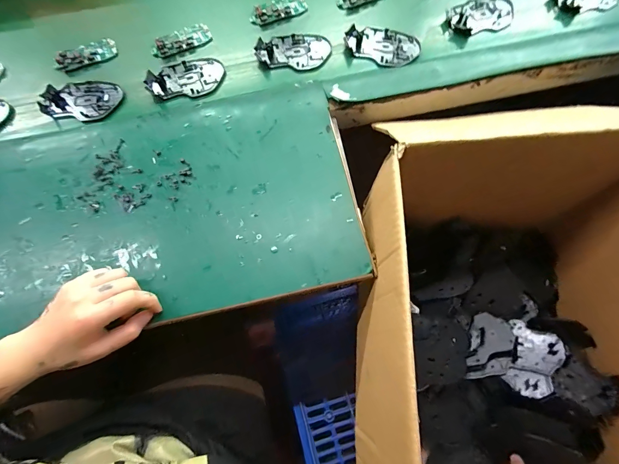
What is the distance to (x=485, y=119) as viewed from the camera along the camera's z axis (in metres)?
0.469

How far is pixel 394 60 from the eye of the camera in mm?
481

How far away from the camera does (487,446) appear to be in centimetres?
53.0

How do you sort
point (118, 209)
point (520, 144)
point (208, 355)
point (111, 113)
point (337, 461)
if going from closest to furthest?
point (520, 144) → point (118, 209) → point (111, 113) → point (337, 461) → point (208, 355)

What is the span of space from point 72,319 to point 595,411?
701mm

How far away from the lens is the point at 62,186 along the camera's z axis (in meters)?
0.422

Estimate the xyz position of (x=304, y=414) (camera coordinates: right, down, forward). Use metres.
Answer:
(-0.010, 0.361, 0.613)

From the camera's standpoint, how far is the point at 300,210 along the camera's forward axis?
40.0cm

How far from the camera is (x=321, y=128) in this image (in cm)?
43.7

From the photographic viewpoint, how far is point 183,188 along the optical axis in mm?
414

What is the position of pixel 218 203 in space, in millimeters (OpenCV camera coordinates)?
(-118, -37, 403)

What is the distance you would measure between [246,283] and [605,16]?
2.276 ft

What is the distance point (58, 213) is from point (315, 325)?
499mm

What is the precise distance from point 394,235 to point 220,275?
0.205 meters

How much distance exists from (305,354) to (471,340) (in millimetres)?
331

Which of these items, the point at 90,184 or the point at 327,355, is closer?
the point at 90,184

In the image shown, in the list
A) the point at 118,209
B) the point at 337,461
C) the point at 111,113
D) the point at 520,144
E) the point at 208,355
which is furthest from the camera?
the point at 208,355

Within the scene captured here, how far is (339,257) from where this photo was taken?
370mm

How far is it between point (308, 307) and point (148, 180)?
16.81 inches

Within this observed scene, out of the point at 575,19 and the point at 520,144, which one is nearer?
the point at 520,144

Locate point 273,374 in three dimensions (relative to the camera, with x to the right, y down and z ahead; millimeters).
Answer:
(-77, 301, 655)

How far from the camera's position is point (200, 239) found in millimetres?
385

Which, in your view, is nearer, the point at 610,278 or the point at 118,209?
the point at 118,209
